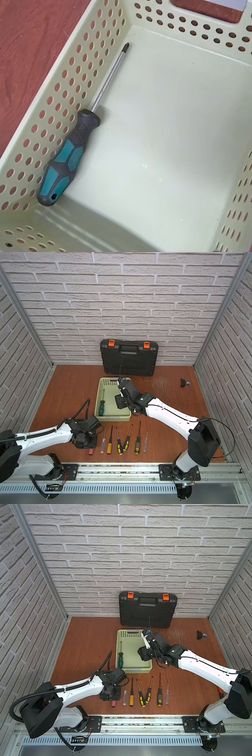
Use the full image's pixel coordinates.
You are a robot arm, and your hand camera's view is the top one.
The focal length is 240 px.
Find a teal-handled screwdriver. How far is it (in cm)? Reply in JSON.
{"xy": [66, 161], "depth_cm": 25.8}
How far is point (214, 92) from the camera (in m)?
0.28
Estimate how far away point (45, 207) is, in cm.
27.6
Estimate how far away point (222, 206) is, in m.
0.25
